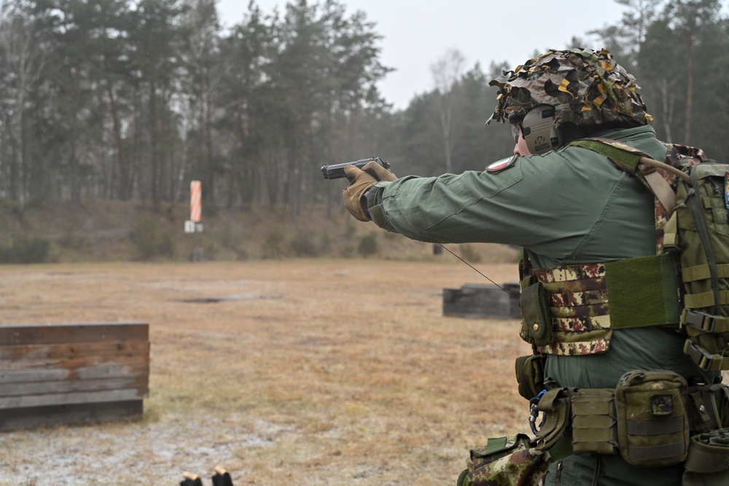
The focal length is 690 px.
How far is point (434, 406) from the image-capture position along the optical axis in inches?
247

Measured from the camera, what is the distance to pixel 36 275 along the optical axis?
23172 mm

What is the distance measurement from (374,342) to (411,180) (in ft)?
25.4

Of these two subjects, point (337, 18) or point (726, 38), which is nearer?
point (726, 38)

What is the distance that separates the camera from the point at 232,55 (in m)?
40.3

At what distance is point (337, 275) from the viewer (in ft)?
81.5

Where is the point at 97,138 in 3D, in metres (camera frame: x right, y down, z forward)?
(-14.33, -5.63, 36.88)

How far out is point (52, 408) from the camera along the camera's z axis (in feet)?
18.1

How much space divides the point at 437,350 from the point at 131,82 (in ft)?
111

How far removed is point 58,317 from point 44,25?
29.3 metres

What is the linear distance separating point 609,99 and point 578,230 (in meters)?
0.45

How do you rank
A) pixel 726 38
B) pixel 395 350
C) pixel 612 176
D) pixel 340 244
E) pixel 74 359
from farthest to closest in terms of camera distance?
pixel 340 244 → pixel 726 38 → pixel 395 350 → pixel 74 359 → pixel 612 176

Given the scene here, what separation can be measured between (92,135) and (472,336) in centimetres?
3169

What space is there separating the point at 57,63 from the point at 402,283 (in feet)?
85.0

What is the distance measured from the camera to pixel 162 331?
10586 mm

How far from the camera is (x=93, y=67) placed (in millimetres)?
37656

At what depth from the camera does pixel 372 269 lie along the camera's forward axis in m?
28.8

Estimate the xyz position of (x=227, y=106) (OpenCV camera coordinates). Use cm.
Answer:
(-811, -805, 4059)

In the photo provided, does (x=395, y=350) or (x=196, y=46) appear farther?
(x=196, y=46)

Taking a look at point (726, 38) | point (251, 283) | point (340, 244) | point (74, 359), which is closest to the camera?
point (74, 359)

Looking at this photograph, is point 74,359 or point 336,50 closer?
point 74,359

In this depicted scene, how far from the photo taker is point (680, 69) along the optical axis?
3353 centimetres

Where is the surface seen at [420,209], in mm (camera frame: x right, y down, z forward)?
(169, -100, 2053)
